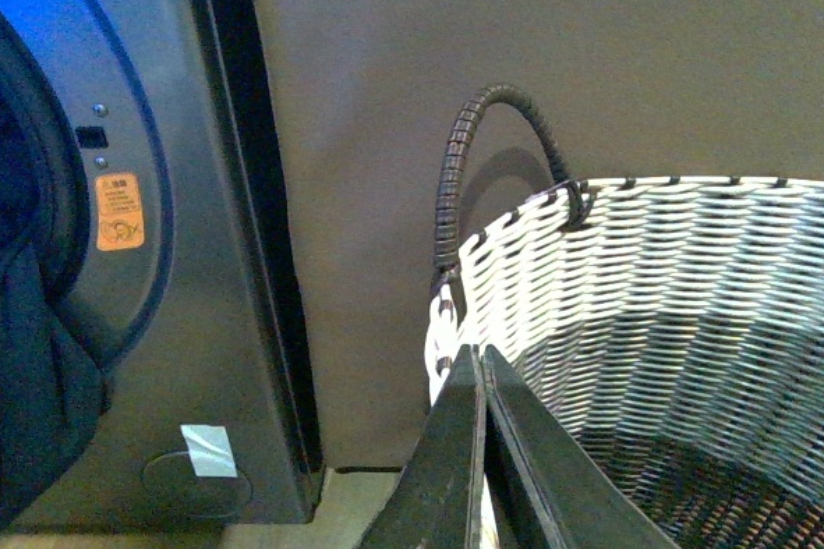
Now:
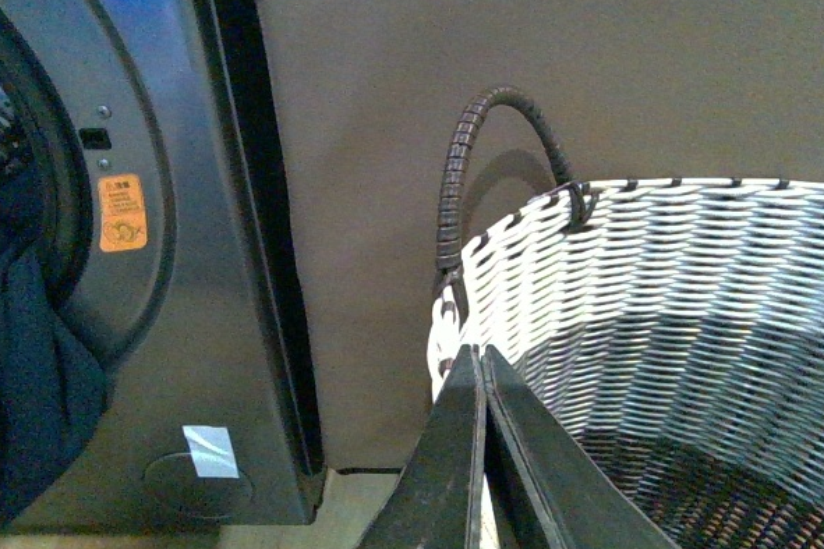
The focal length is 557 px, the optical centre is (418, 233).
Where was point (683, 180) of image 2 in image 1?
[682, 178]
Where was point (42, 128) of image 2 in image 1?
[38, 127]
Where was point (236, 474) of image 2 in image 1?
[234, 473]
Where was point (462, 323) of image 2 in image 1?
[459, 322]
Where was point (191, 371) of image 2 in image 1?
[189, 370]
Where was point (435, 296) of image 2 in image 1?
[433, 294]
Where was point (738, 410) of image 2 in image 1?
[736, 408]
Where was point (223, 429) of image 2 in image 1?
[221, 428]
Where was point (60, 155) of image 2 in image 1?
[57, 153]
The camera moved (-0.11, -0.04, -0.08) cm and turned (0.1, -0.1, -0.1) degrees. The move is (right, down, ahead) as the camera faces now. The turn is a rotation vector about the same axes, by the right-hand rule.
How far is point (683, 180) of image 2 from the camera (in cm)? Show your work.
Match in image 1: (682, 178)
Lens distortion: small
With the camera's turn undone = (682, 178) rotated by (-0.1, 0.1, 0.1) degrees = (683, 179)
Shift in y = 179 - 180 = -1 px, too small to triangulate
Depth by eye ~ 40.1 cm
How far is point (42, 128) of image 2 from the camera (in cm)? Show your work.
Match in image 1: (38, 127)
Lens distortion: small
With the camera's turn undone = (38, 127) rotated by (-0.1, 0.1, 0.1) degrees = (40, 127)
Shift in x = 40 - 42 = -2 px, too small to triangulate
Depth by eye ~ 37.8 cm
